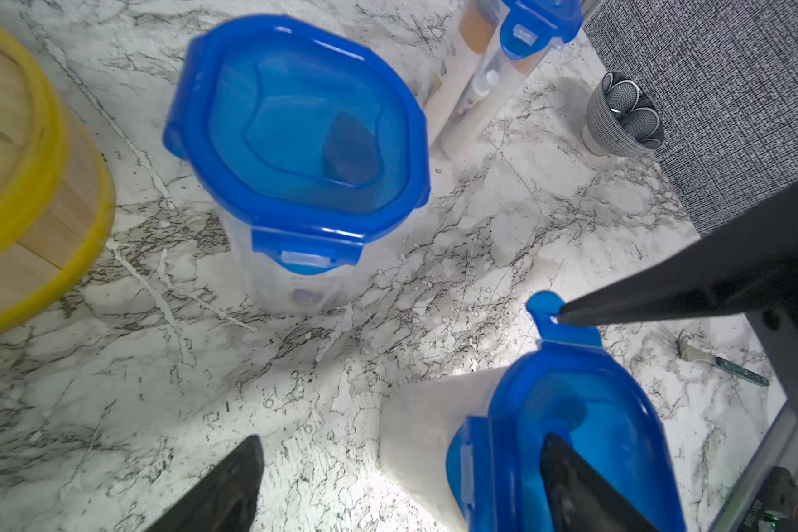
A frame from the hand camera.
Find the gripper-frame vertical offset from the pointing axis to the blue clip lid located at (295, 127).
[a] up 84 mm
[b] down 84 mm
a
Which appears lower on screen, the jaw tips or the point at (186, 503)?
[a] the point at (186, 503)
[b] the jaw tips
a
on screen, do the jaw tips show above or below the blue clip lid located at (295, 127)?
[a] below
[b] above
a
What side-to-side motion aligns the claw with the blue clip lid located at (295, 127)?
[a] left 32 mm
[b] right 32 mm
a
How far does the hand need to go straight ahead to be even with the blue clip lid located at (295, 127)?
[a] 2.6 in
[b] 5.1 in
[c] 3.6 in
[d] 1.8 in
d
